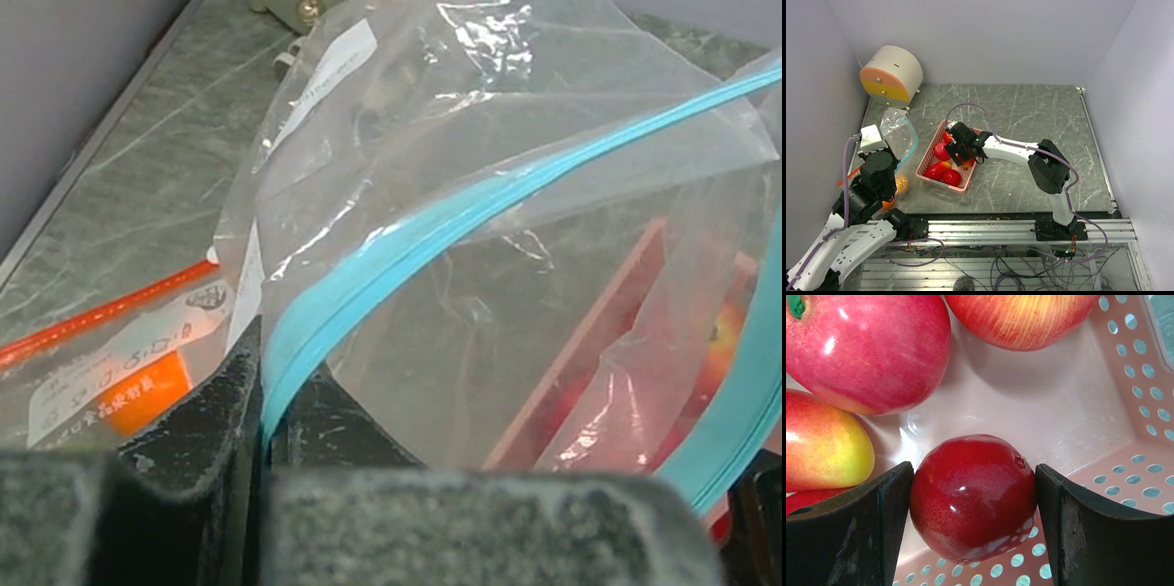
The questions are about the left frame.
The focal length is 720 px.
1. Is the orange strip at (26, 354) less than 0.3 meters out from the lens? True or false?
False.
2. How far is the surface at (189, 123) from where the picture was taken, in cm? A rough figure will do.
Around 54 centimeters.
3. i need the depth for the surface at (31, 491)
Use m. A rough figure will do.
That's 0.03 meters.
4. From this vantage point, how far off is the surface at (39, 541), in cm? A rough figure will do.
3 centimeters, roughly.
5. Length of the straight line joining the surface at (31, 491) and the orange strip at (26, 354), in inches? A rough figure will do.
Around 18 inches, point to point.
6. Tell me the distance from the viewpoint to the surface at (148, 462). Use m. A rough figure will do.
About 0.07 meters.
